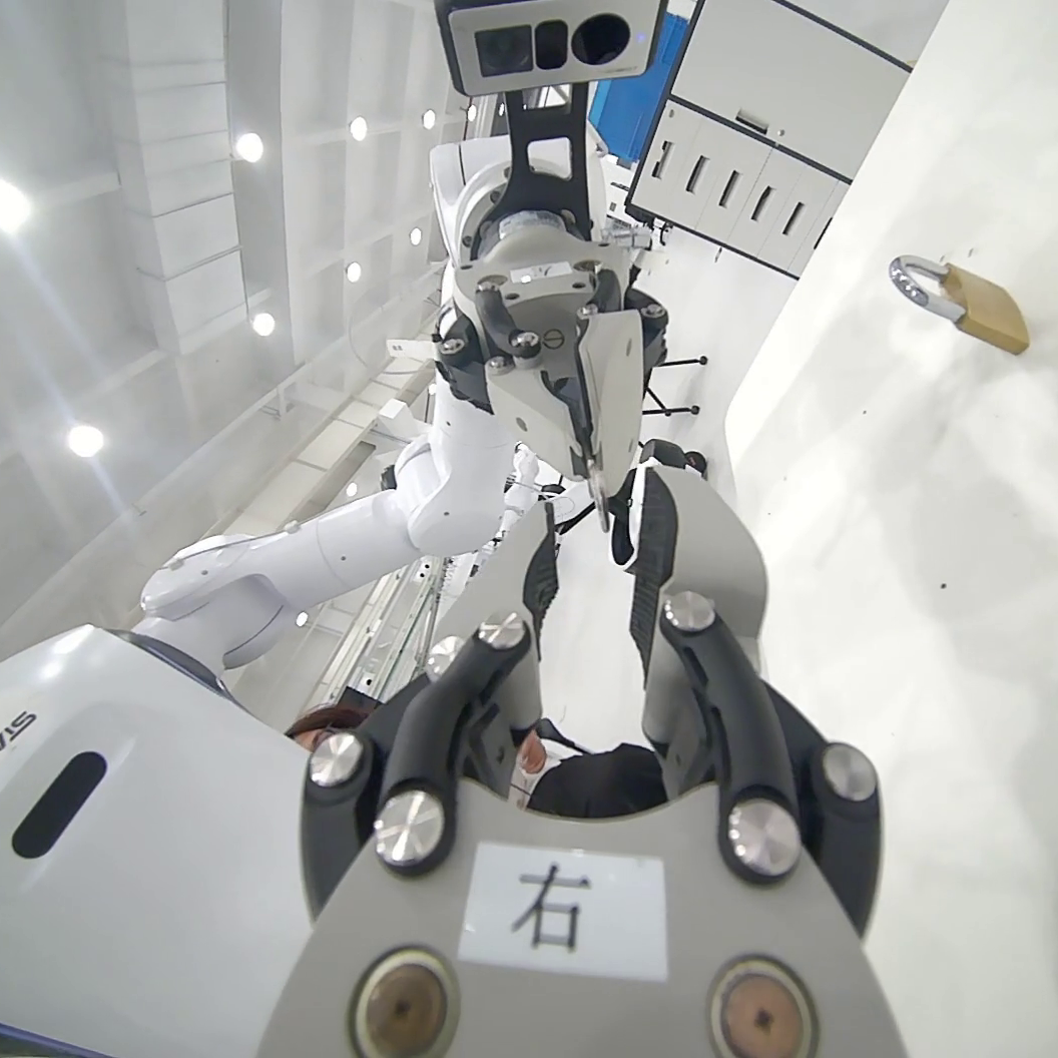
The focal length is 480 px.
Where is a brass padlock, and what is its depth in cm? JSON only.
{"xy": [967, 309], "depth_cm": 19.9}
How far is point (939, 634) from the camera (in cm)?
20.5
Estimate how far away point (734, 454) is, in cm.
51.6
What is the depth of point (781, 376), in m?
0.455
